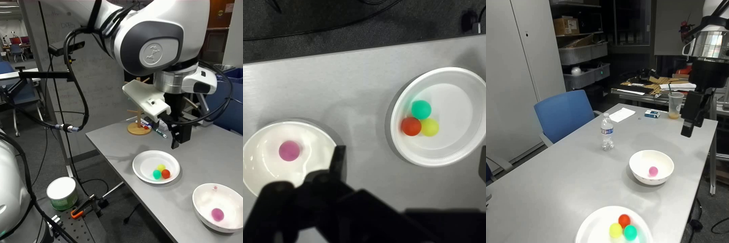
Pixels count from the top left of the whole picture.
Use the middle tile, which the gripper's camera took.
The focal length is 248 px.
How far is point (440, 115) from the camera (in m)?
0.536
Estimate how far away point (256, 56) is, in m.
1.101
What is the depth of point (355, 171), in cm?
56.0
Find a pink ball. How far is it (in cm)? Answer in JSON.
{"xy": [289, 150], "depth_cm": 47.1}
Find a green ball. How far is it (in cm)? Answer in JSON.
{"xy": [421, 109], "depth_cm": 49.4}
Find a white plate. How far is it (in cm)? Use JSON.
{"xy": [453, 116], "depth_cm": 54.0}
